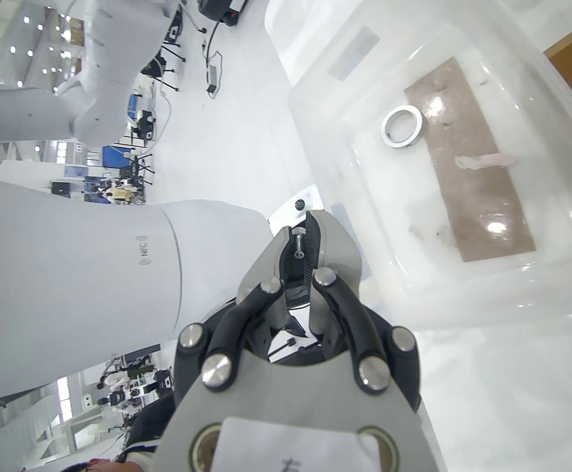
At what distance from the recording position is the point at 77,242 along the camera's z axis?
220 millimetres

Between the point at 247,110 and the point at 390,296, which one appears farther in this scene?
the point at 247,110

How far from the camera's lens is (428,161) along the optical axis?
0.243 metres

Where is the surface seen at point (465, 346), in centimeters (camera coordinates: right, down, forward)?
(18.7, 13.1, 22.4)

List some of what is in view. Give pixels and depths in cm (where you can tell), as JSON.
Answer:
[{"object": "brown card", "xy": [486, 214], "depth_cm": 20.7}, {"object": "white ring", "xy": [402, 126]}, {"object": "small metal screw", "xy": [299, 248]}, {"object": "clear plastic bin", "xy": [312, 120]}]

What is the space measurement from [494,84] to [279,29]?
39.3 centimetres

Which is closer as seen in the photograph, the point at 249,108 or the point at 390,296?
the point at 390,296

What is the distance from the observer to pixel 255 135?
174.9 cm

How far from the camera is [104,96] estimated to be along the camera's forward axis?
36.6 cm

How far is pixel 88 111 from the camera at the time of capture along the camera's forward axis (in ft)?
1.223

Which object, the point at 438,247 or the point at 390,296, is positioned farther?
the point at 390,296

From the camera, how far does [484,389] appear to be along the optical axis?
21.1 centimetres

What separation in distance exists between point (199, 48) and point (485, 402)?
3.428 meters

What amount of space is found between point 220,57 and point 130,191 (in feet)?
10.924

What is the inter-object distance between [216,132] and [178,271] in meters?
2.263

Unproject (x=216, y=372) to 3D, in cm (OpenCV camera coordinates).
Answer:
(-2.1, 4.0, 5.6)

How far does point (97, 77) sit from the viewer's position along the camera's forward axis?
33.0cm

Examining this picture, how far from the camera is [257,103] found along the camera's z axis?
1.718m
